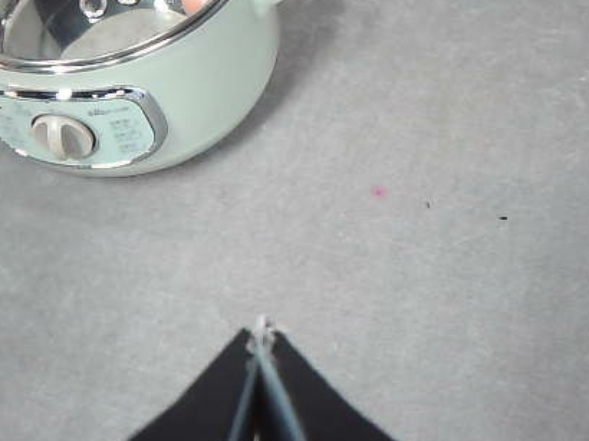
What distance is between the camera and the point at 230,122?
471 mm

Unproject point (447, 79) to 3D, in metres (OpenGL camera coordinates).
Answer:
(0.122, 0.113, -0.526)

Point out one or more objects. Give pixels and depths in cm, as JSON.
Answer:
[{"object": "pot", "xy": [89, 19], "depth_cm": 53.4}]

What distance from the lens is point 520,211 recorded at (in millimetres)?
467

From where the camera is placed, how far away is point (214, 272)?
17.92 inches

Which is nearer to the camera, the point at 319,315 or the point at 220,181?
the point at 319,315

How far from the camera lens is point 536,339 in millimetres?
423

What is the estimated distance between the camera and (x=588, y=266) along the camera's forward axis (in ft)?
1.461

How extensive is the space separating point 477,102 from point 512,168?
6.4 centimetres

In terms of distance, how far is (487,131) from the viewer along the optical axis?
1.642ft

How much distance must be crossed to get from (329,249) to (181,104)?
0.472ft

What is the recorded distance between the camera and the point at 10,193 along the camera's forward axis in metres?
0.492

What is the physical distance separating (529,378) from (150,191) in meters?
0.293

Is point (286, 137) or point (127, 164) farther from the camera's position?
point (286, 137)

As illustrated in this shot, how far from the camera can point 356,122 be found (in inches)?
20.08

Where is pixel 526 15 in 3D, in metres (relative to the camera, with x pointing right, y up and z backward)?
(0.194, 0.172, -0.554)

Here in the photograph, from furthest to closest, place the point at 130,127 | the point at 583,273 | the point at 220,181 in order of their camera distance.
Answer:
1. the point at 220,181
2. the point at 583,273
3. the point at 130,127

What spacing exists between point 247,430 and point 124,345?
34.2 cm
